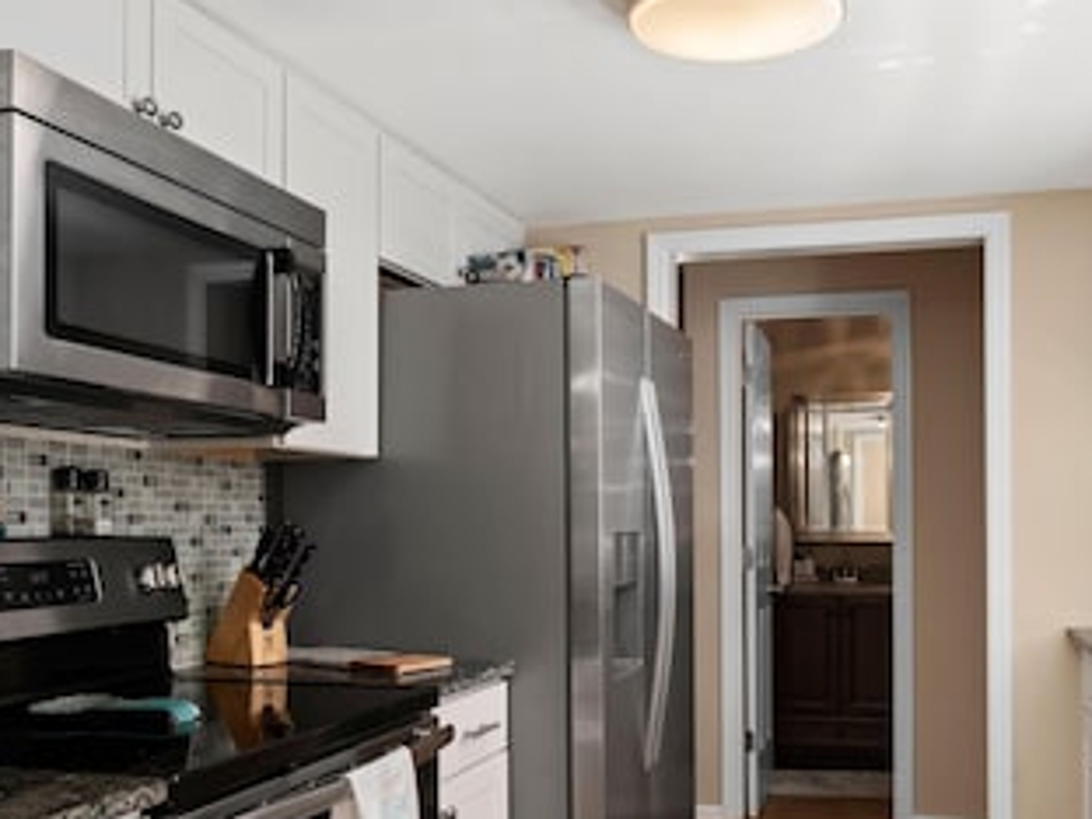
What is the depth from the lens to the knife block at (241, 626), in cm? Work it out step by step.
Opposite edges: (247, 568), (247, 670)
Actual size parallel to the image plane ≈ 21.8 cm
Apparent size = 670 - 568 = 102 px
Focal length ≈ 1220 px
Distance from the camera = focal length * actual size / apparent size = 1220 * 21.8 / 102 = 260.7 cm
